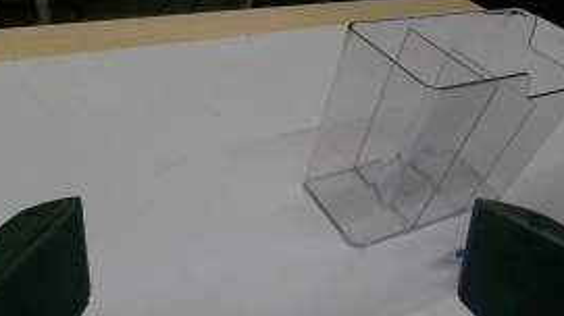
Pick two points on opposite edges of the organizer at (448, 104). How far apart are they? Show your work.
True span ~ 14.4 cm
Opposite edges: (314, 150), (560, 64)
Apparent span = sqrt((560 - 314)**2 + (150 - 64)**2) = 261 px
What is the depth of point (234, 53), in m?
0.390
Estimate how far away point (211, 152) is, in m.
0.294
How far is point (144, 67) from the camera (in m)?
0.356
